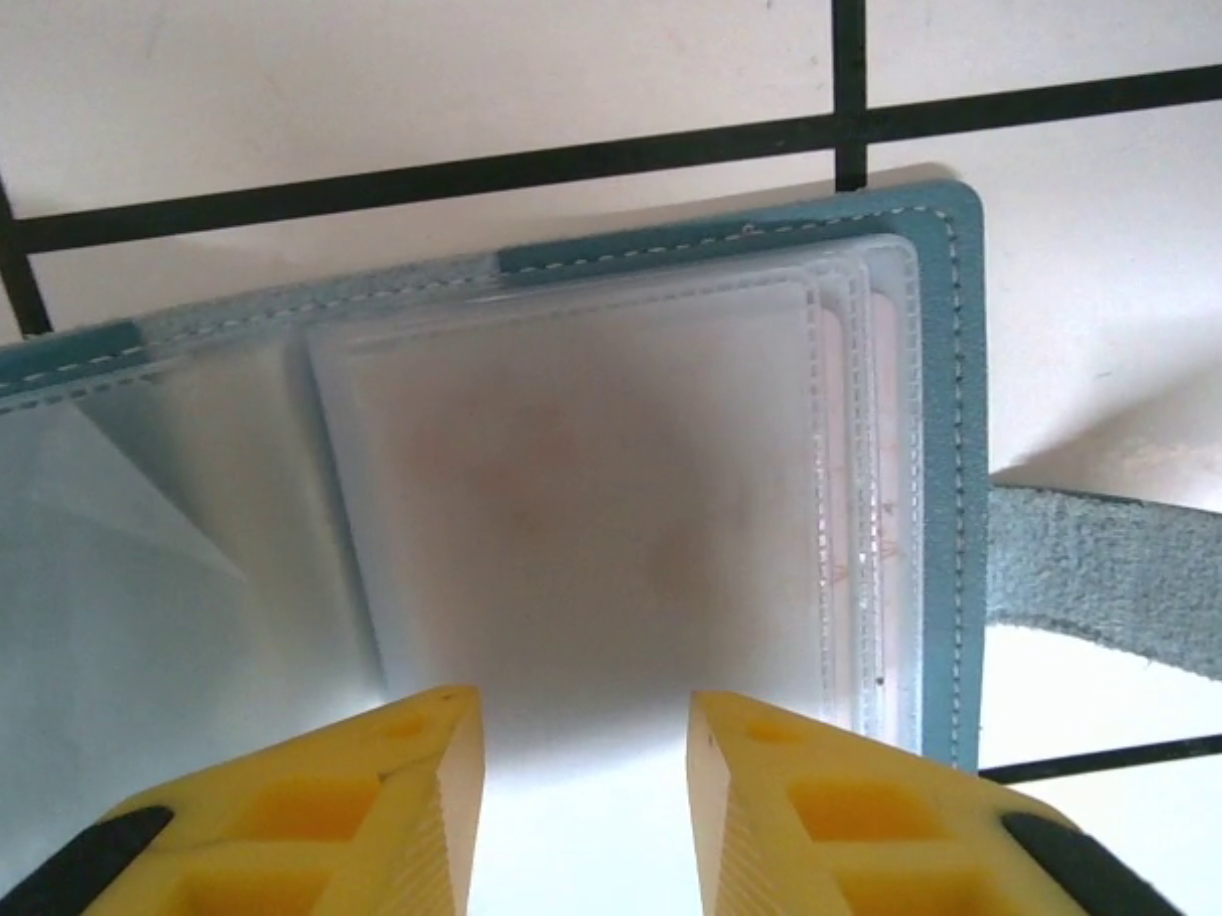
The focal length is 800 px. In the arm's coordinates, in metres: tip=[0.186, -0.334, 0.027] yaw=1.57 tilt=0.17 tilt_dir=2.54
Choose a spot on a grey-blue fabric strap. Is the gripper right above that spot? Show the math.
Grey-blue fabric strap: pixel (1122, 574)
Spot straight below the gripper: (571, 639)
Gap right in the image ≈ 0.077 m
Gap up in the image ≈ 0.009 m
Image right, in the arm's axes = (cos(yaw), sin(yaw)) = (cos(1.57), sin(1.57)) = (0.001, 1.000)
Image up, in the arm's axes = (-sin(yaw), cos(yaw)) = (-1.000, 0.001)
Move = gap right * image right + gap up * image up = 0.077 * (0.001, 1.000) + 0.009 * (-1.000, 0.001) = (-0.009, 0.077) m
Target = tip + move = (0.186, -0.334) + (-0.009, 0.077) = (0.177, -0.257) m
Length of the move = sqrt((-0.009)^2 + 0.077^2) = 0.078 m
Lined up (within 0.02 m)? 0.078 >= 0.02, so no
